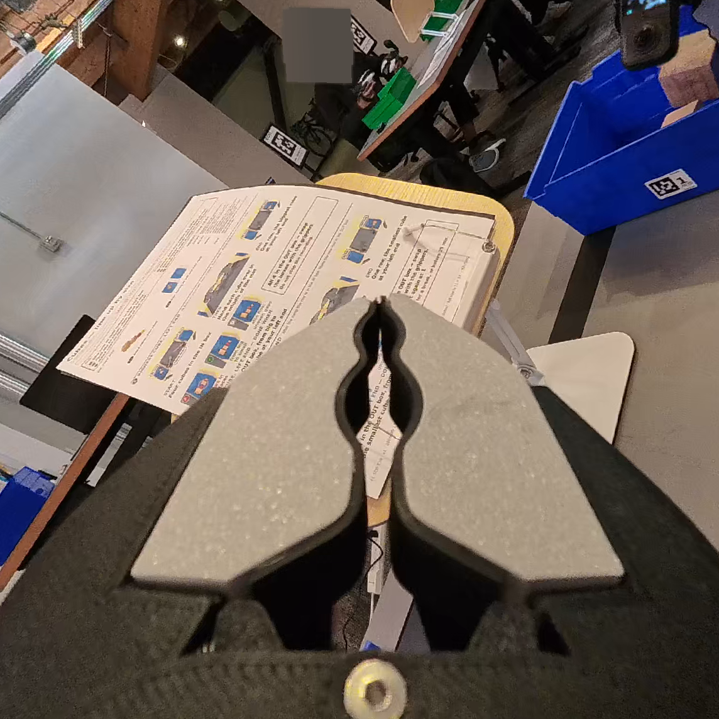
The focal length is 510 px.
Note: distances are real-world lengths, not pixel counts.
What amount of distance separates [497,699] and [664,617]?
0.024m

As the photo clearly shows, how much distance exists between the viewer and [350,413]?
0.093 m

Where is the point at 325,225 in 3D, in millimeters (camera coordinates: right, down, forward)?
(-33, -142, 529)

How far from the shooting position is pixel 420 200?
516mm

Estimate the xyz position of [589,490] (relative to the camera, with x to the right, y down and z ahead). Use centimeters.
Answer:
(3.4, 1.9, 7.4)

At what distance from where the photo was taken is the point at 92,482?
1729 mm

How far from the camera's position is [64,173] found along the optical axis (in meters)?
4.217

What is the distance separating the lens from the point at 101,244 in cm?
427.9

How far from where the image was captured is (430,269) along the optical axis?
47.1cm

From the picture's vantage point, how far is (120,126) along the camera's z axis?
4.458 metres

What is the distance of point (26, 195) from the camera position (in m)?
4.079

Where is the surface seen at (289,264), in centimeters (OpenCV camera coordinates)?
(-7.0, -9.8, 51.7)

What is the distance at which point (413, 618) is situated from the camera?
545mm
